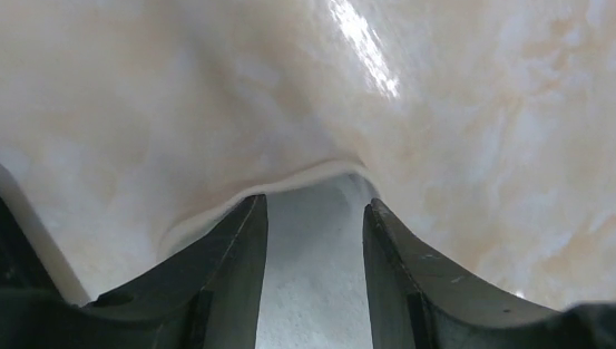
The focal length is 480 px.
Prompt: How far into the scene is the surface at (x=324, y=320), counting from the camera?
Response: 17 centimeters

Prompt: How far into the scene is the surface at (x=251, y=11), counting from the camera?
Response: 14 centimeters

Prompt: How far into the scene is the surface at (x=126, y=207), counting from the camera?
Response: 15 centimeters

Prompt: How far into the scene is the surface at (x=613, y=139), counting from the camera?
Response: 19 centimeters

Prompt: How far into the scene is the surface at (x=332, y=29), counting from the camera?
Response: 15 centimeters

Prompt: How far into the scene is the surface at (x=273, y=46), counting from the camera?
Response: 15 centimeters

